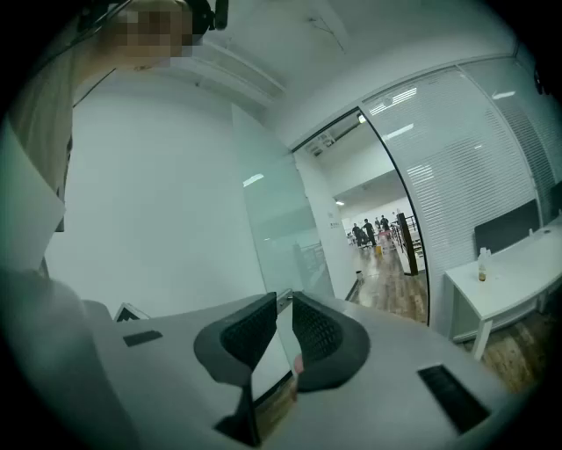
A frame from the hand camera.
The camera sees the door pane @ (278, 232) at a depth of 75 centimeters.
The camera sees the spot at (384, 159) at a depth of 210 centimeters.
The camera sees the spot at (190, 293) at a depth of 31 centimeters.
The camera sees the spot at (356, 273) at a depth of 278 centimeters.
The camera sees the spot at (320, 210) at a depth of 209 centimeters.
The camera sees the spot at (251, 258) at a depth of 53 centimeters.
